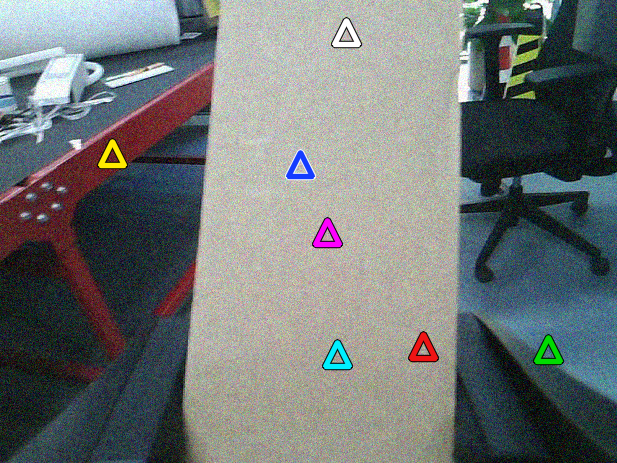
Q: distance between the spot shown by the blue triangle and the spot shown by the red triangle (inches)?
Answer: 1.5
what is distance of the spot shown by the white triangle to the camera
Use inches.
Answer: 3.5
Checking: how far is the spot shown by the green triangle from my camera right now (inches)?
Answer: 53.6
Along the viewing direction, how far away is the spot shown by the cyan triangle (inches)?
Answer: 3.2
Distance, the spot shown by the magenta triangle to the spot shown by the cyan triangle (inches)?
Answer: 0.8
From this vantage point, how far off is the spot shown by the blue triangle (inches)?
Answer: 3.4
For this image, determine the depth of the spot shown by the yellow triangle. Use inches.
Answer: 45.3
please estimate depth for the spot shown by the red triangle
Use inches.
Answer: 3.2
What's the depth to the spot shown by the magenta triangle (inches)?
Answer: 3.3
